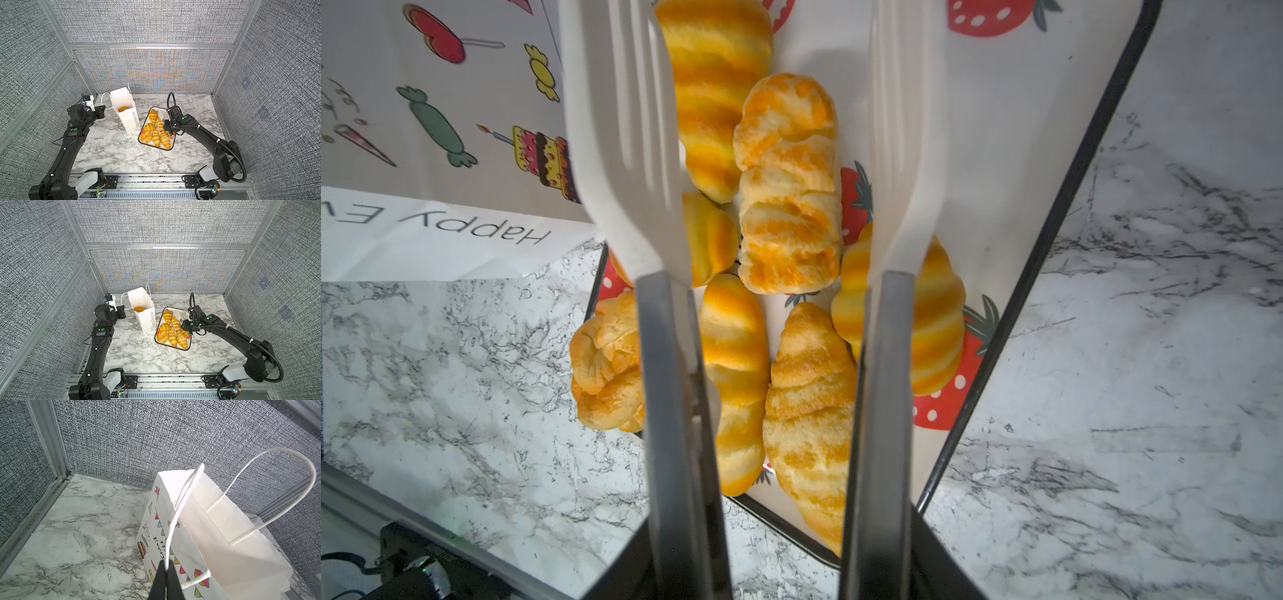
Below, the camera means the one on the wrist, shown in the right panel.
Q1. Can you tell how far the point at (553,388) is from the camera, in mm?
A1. 302 mm

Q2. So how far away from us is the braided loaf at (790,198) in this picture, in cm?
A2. 18.3 cm

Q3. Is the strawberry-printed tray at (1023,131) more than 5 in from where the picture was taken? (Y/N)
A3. Y

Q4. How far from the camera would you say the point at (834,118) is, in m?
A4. 0.182 m

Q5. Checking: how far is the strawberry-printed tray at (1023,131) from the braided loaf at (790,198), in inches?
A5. 5.1 in

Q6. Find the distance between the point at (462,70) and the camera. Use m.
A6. 0.203 m

